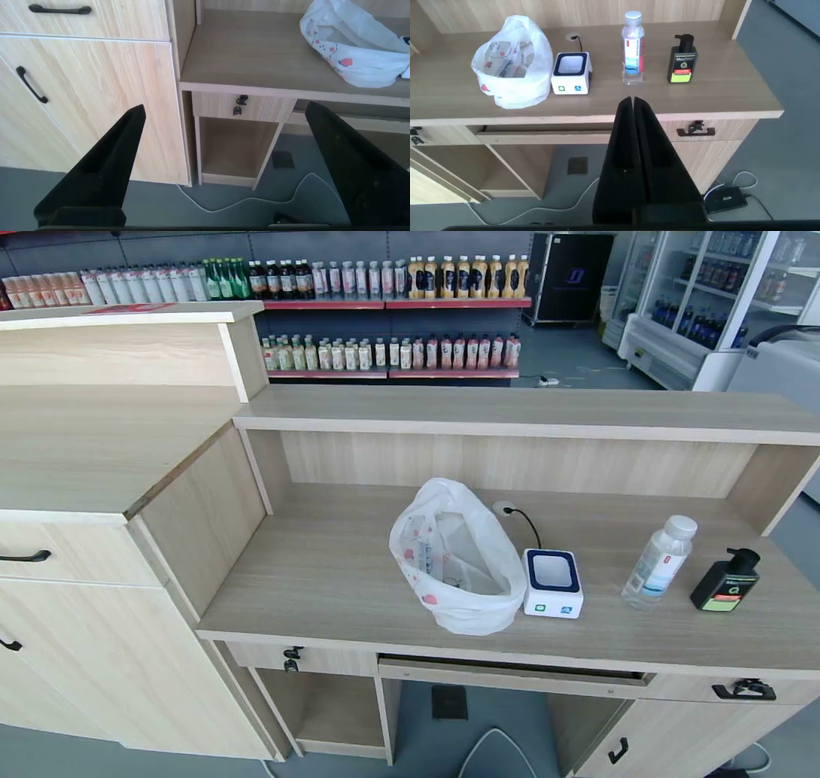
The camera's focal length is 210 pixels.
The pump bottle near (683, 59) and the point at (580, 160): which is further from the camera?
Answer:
The point at (580, 160)
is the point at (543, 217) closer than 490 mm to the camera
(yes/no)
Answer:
No
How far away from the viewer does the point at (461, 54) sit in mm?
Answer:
733 mm
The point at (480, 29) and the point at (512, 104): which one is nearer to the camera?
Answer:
The point at (512, 104)
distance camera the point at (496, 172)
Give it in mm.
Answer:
1065 mm
